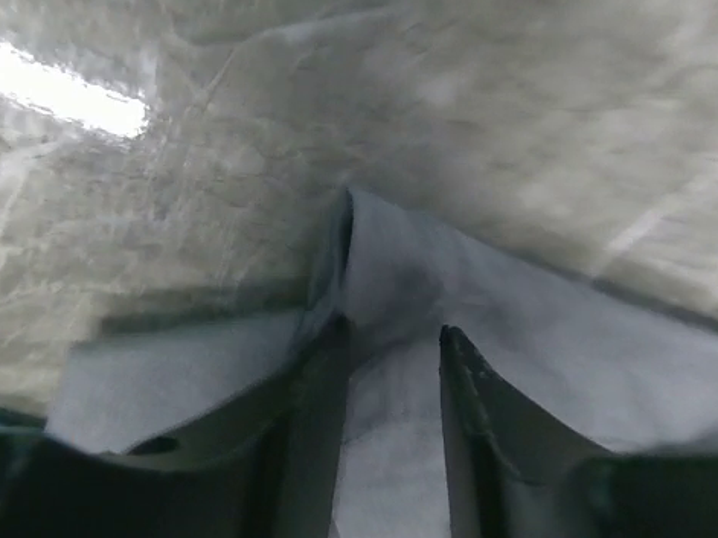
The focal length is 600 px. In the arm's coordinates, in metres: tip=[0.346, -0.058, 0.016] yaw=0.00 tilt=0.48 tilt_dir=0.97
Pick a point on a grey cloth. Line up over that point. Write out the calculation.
Grey cloth: at (641, 380)
Spot straight below the gripper: (388, 325)
Error right in the image: about 0.079 m
Error up in the image: about -0.033 m
Image right, in the arm's axes = (cos(yaw), sin(yaw)) = (cos(0.00), sin(0.00)) = (1.000, 0.000)
Image up, in the arm's axes = (-sin(yaw), cos(yaw)) = (0.000, 1.000)
Move = error right * image right + error up * image up = 0.079 * (1.000, 0.000) + (-0.033) * (0.000, 1.000) = (0.079, -0.033) m
Target = tip + move = (0.346, -0.058) + (0.079, -0.033) = (0.425, -0.091) m
Distance to move = sqrt(0.079^2 + (-0.033)^2) = 0.086 m
Lined up to begin with (within 0.02 m)? 0.086 >= 0.02, so no
